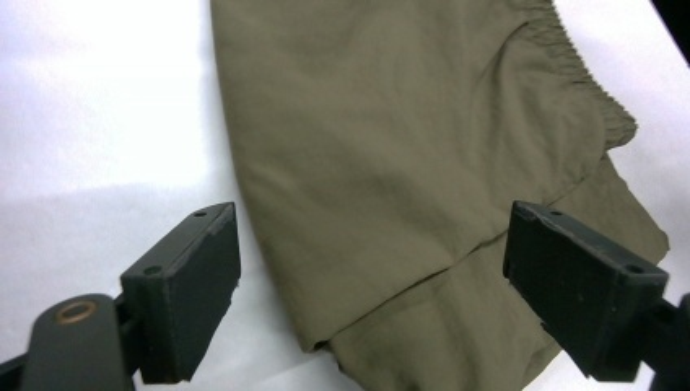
the point at <466, 261> compared to the point at <326, 355>, nearer: The point at <326, 355>.
the point at <15, 253> depth value: 11.1 cm.
the point at <383, 188> z distance from camera: 15.4 cm.
the point at <218, 139> distance from viewpoint: 15.0 cm.
camera depth of the point at <453, 240>: 15.9 cm.
Euclidean distance the point at <15, 253> to the point at <337, 323>: 10.8 cm.
the point at <337, 323> camera distance: 13.0 cm.
